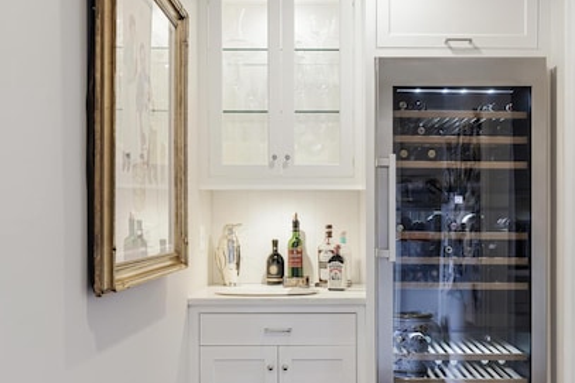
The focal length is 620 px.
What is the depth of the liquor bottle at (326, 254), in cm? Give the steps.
Edge pixels: (331, 224), (317, 284)
Actual size ≈ 31.8 cm
Apparent size = √((331 − 317)² + (284 − 224)²) = 62 px
Depth = focal length × actual size ÷ apparent size = 620 × 31.8 ÷ 62 = 318.0 cm
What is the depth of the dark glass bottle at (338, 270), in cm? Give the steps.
Edge pixels: (336, 244), (336, 290)
Actual size ≈ 22.6 cm
Apparent size = 290 − 244 = 46 px
Depth = focal length × actual size ÷ apparent size = 620 × 22.6 ÷ 46 = 304.6 cm
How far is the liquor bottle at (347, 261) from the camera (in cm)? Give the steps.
Edge pixels: (342, 229), (352, 285)
Actual size ≈ 29.8 cm
Apparent size = √((352 − 342)² + (285 − 229)²) = 57 px
Depth = focal length × actual size ÷ apparent size = 620 × 29.8 ÷ 57 = 324.1 cm
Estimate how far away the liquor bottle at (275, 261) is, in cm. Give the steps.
Edge pixels: (277, 239), (274, 284)
Actual size ≈ 23.8 cm
Apparent size = √((277 − 274)² + (284 − 239)²) = 45 px
Depth = focal length × actual size ÷ apparent size = 620 × 23.8 ÷ 45 = 327.9 cm
